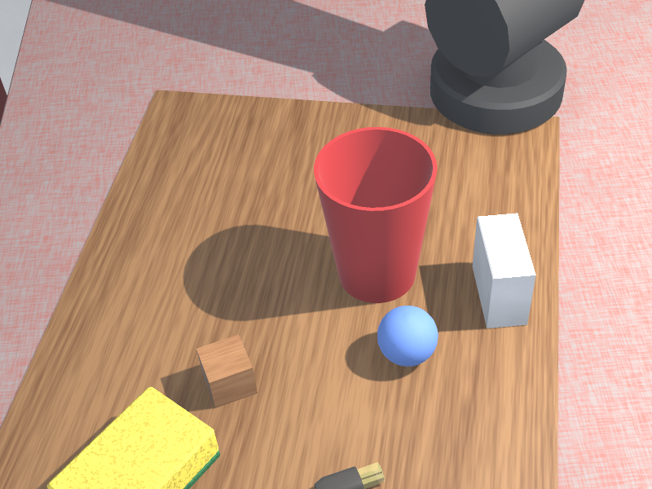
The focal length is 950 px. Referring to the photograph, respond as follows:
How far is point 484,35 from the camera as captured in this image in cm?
77.1

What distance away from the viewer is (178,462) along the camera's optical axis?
595mm

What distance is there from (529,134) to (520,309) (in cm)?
21.8

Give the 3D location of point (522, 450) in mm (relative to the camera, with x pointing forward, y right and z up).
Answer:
(625, 130, -136)

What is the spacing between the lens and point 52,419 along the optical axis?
0.660 metres

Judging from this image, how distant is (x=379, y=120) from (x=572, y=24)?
9.54 inches

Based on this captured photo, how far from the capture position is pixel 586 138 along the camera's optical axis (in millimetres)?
831

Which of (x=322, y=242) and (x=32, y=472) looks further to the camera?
(x=322, y=242)

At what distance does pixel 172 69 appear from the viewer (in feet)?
3.053

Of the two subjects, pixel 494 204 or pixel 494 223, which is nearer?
pixel 494 223

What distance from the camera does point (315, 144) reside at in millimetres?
842

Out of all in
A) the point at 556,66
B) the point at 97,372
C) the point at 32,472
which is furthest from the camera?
the point at 556,66

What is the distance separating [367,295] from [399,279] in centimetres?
2.9

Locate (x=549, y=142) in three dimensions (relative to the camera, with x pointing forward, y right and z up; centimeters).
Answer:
(82.8, 19.6, 9.0)

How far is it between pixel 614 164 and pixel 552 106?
7.6 centimetres

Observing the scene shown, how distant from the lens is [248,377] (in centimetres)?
64.9

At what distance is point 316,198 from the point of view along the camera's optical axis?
0.796m
